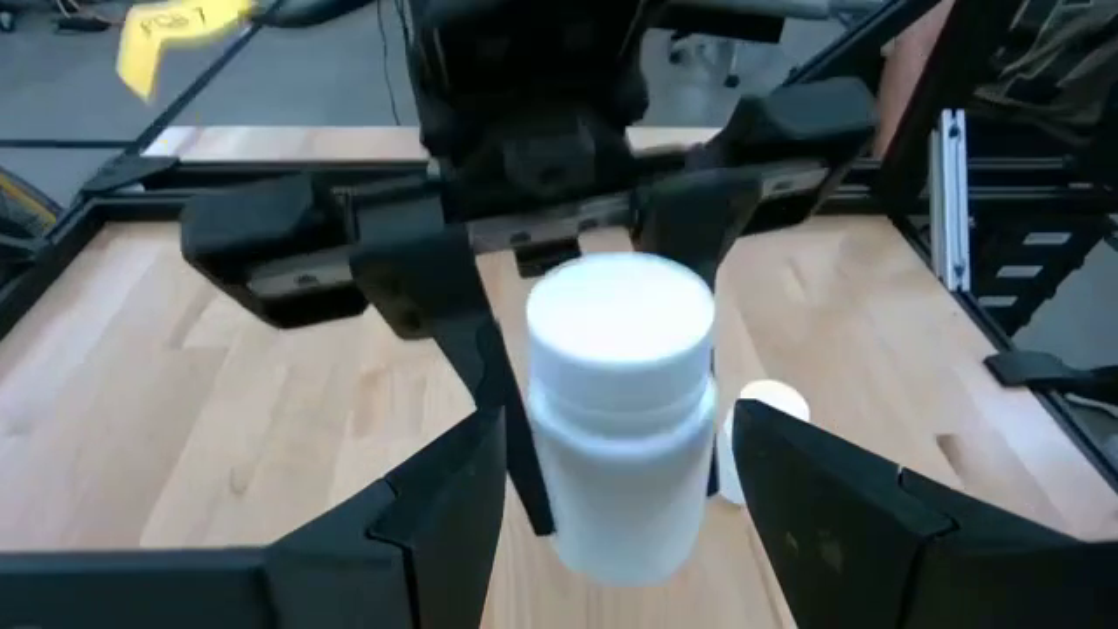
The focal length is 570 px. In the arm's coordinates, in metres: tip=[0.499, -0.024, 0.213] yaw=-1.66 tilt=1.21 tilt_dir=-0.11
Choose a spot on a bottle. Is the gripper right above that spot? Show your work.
Bottle: at (622, 420)
Where the gripper would land: (616, 419)
Offset right in the picture ≈ 0.000 m
Offset up in the picture ≈ -0.007 m
Picture right, in the arm's axes = (cos(yaw), sin(yaw)) = (cos(-1.66), sin(-1.66)) = (-0.089, -0.996)
Picture up, in the arm's axes = (-sin(yaw), cos(yaw)) = (0.996, -0.089)
Move = offset right * picture right + offset up * picture up = 0.000 * (-0.089, -0.996) + (-0.007) * (0.996, -0.089) = (-0.007, 0.001) m
New position = tip + move = (0.499, -0.024) + (-0.007, 0.001) = (0.492, -0.023) m
Length of the move = sqrt((-0.007)^2 + 0.001^2) = 0.007 m
Lined up (within 0.02 m)? 0.007 < 0.02, so yes
